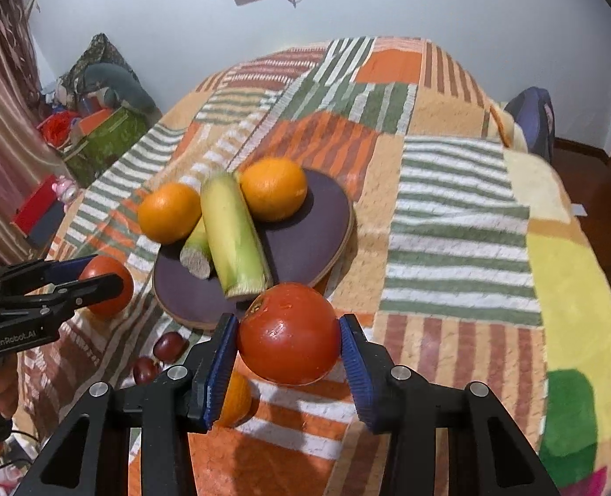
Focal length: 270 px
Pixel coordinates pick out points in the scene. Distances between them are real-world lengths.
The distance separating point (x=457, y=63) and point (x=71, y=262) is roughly 72.9 centimetres.
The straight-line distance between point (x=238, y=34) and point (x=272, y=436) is 145.8 centimetres.
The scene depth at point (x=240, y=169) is 32.0 centimetres.
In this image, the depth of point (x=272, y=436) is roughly 13.0 centimetres.
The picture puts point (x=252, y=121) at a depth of 36.8 centimetres.
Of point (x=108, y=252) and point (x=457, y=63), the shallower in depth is point (x=108, y=252).
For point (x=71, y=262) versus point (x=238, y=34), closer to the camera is point (x=71, y=262).
